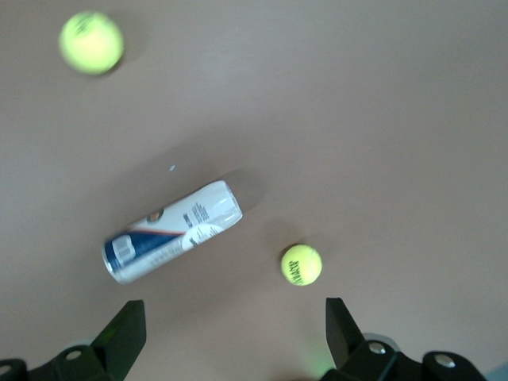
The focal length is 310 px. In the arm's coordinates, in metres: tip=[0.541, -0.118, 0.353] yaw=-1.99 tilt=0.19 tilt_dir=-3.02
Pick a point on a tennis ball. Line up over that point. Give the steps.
Tennis ball: pixel (90, 41)
Spot straight below the gripper: (225, 168)
Gap right in the image ≈ -0.163 m
Gap up in the image ≈ 0.180 m
Image right, in the arm's axes = (cos(yaw), sin(yaw)) = (cos(-1.99), sin(-1.99)) = (-0.407, -0.913)
Image up, in the arm's axes = (-sin(yaw), cos(yaw)) = (0.913, -0.407)
Move = gap right × image right + gap up × image up = -0.163 × (-0.407, -0.913) + 0.180 × (0.913, -0.407) = (0.231, 0.076) m
New position = tip + move = (0.541, -0.118) + (0.231, 0.076) = (0.772, -0.042) m
Distance to move = √(0.231² + 0.076²) = 0.243 m
Lined up to begin with (within 0.02 m)? 0.243 ≥ 0.02, so no
